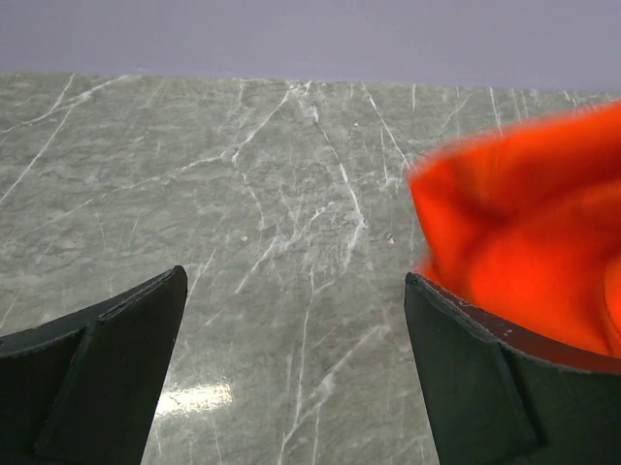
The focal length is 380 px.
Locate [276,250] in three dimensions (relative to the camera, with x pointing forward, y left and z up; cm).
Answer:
(43.4, 3.8, -1.8)

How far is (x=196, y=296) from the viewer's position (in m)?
0.391

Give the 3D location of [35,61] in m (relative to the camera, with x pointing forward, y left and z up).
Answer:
(0.497, 0.362, 0.230)

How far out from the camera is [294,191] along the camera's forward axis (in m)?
0.478

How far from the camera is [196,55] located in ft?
1.739

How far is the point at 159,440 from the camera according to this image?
0.324 metres

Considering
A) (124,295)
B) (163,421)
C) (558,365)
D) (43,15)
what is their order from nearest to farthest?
(558,365)
(124,295)
(163,421)
(43,15)

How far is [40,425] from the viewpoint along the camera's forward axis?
0.071 metres

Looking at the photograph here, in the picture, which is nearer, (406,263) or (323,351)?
(323,351)

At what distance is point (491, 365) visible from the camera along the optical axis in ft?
0.257

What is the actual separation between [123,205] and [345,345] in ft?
0.954

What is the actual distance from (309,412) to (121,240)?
263 millimetres

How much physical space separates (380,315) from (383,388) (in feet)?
0.251

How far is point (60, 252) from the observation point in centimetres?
38.9

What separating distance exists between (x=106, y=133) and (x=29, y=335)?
46.0 cm

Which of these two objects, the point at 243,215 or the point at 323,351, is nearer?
the point at 323,351

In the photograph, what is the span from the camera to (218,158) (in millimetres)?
484
